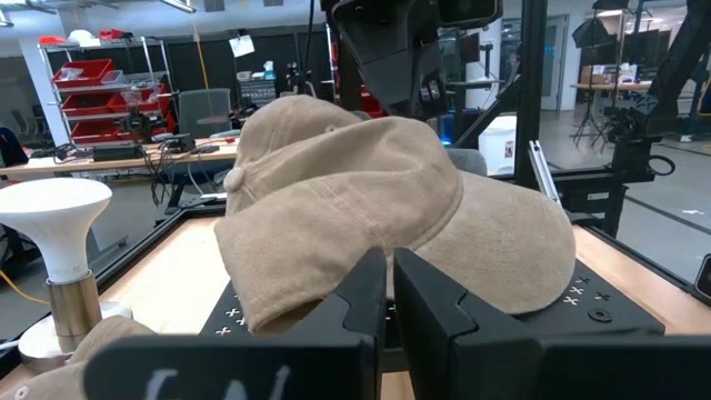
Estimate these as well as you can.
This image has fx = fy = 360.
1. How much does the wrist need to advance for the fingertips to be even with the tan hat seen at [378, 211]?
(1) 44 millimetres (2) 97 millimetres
(1)
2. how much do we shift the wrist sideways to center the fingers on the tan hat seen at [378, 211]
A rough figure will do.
left 2 millimetres
